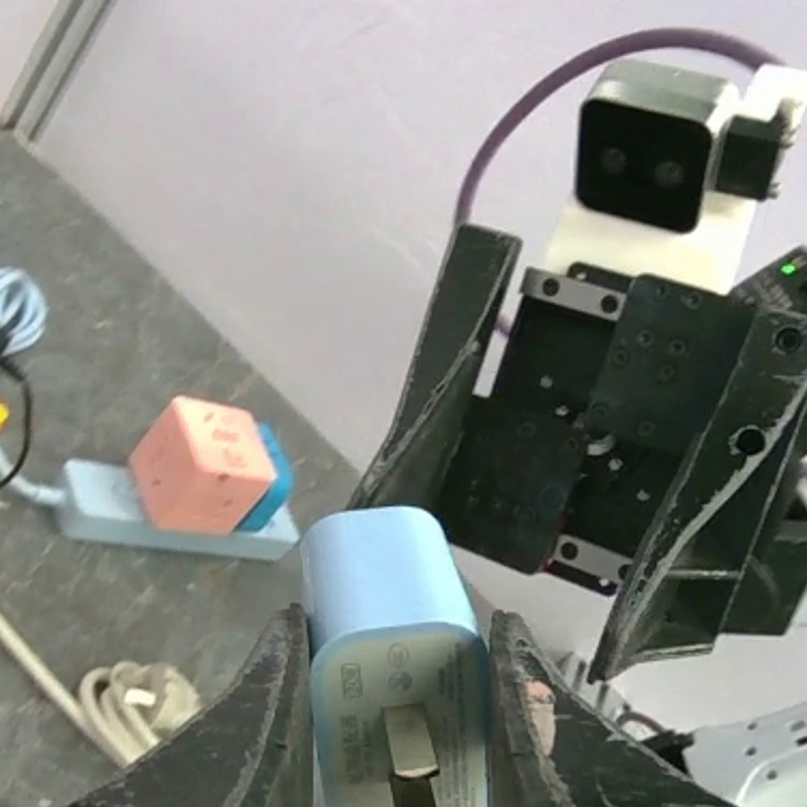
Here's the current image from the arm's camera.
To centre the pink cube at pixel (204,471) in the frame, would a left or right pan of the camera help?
Left
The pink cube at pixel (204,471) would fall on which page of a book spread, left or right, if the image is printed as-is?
Left
